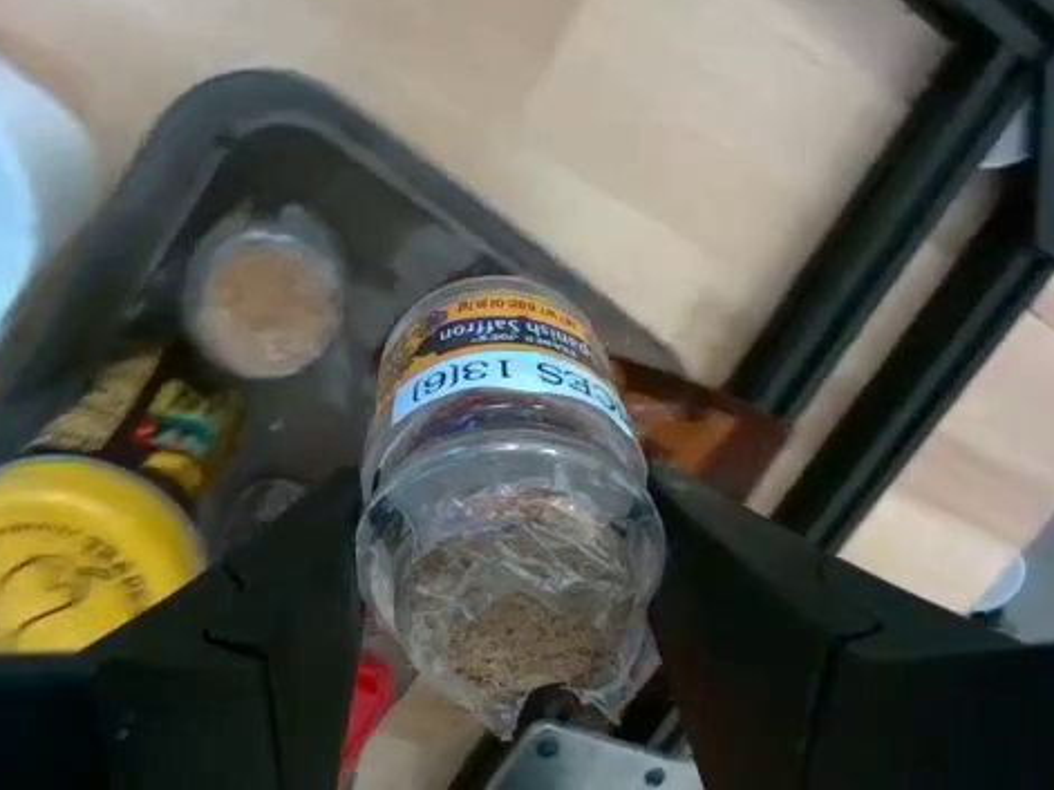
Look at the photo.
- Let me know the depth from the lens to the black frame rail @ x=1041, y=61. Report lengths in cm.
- Maybe 23.1 cm.
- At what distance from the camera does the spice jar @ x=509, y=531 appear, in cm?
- It's roughly 7.9 cm from the lens.
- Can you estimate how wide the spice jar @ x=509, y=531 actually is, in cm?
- I'd say 3.5 cm.
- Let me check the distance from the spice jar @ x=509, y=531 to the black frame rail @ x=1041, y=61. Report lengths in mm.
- Estimated: 267 mm.
